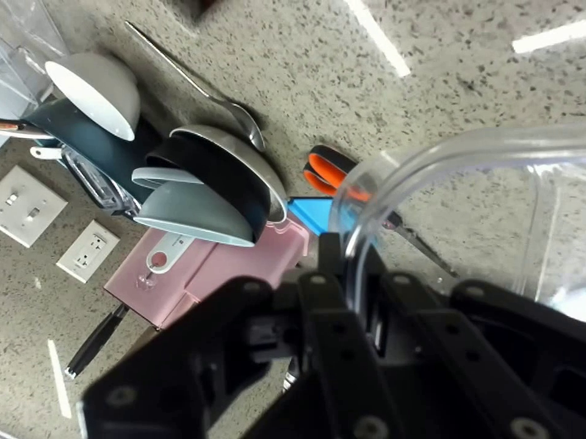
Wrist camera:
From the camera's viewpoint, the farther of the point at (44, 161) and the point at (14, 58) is the point at (44, 161).
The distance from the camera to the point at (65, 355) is 85.8 centimetres.
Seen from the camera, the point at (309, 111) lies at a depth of 37.6 centimetres.
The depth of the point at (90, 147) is 56.6 centimetres.
